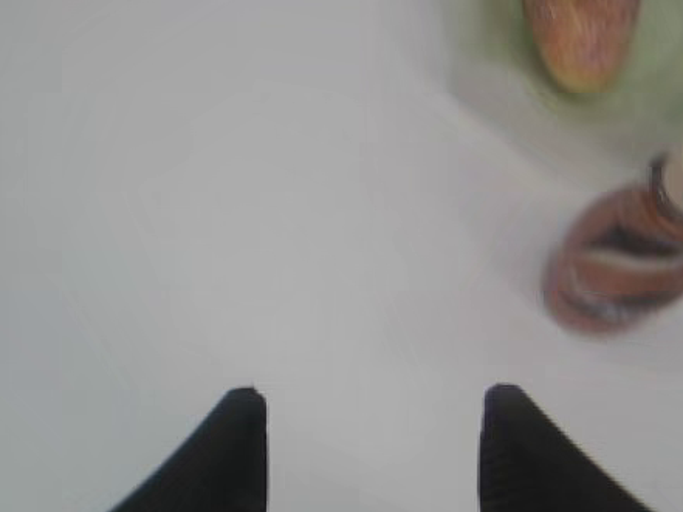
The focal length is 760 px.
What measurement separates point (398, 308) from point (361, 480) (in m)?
0.088

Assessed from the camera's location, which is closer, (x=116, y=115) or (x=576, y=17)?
(x=576, y=17)

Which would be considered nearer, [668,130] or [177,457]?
[177,457]

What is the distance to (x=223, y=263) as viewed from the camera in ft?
1.350

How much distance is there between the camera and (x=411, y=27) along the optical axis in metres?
0.453

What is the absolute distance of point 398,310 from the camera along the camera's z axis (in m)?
0.398

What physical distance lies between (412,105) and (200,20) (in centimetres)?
14.1

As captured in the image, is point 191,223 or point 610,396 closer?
point 610,396

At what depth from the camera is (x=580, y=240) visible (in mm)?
323

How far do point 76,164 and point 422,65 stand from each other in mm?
206

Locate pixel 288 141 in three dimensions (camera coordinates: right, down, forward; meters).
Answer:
(-0.030, -0.065, 0.433)

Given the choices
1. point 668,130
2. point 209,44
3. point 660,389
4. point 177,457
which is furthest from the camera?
point 209,44

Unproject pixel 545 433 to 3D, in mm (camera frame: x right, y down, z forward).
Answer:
(27, 23, 100)

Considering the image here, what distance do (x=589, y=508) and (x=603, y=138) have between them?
0.373 metres

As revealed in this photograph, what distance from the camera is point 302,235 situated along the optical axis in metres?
0.414

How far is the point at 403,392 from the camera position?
38.5 cm

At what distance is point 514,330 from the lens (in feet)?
1.285

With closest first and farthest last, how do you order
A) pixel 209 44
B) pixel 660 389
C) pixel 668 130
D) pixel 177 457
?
1. pixel 177 457
2. pixel 660 389
3. pixel 668 130
4. pixel 209 44

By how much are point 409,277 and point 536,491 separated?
316 mm

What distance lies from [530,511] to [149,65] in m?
0.413

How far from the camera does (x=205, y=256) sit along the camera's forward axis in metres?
0.414

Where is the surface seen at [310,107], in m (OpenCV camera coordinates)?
(-0.018, -0.086, 0.439)

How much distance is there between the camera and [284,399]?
1.271 feet
